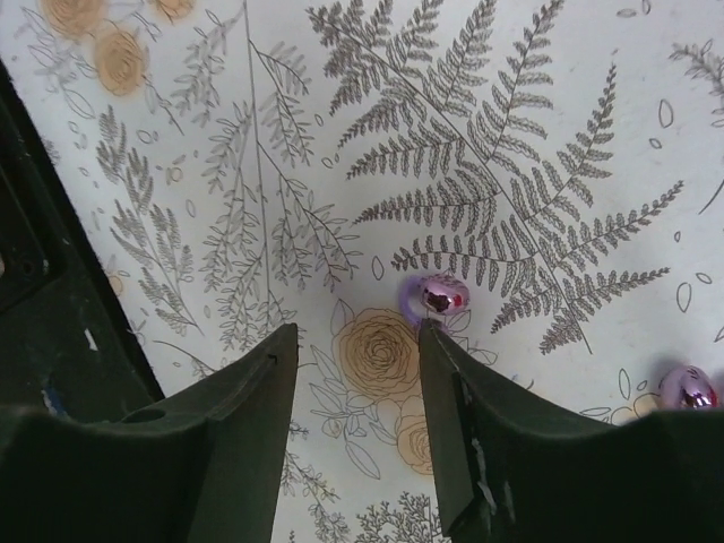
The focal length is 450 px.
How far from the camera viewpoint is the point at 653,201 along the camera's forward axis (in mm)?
145

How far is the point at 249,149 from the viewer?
0.186 metres

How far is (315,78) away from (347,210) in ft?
0.174

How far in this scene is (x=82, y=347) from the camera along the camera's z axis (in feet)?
0.774

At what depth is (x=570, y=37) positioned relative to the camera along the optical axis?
0.475 ft

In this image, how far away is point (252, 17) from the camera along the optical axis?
17.7cm

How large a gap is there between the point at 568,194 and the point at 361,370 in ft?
0.340

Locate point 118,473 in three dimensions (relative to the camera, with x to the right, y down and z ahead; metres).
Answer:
(-0.026, 0.021, 0.048)

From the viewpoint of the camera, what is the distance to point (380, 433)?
187 mm

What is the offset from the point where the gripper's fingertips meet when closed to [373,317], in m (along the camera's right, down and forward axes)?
(0.006, -0.003, 0.031)

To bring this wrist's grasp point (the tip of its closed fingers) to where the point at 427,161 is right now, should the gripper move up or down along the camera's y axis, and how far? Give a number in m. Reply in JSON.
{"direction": "up", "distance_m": 0.062}

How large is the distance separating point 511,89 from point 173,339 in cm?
18.1

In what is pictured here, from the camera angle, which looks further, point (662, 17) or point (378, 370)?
point (378, 370)

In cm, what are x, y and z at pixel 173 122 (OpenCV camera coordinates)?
(-8.3, -6.8, 19.5)

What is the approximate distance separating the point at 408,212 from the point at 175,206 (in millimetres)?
107

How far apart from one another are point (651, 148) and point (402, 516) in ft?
0.558

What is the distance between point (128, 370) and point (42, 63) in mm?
155

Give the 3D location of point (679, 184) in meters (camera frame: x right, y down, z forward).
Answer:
(0.102, -0.030, 0.142)

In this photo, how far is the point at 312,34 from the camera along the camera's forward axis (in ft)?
0.559

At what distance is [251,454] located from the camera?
89 millimetres

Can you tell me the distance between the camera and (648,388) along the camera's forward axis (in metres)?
0.153

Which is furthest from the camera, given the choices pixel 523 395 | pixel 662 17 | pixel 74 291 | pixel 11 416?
pixel 74 291

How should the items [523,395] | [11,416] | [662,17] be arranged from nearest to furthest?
[11,416]
[523,395]
[662,17]

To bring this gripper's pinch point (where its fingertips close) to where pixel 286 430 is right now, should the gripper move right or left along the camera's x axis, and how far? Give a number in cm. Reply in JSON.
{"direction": "left", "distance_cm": 2.1}

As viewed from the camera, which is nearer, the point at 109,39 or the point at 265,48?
the point at 265,48

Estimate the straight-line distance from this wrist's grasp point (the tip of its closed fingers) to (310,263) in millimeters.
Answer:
48

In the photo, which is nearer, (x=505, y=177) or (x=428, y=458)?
(x=505, y=177)
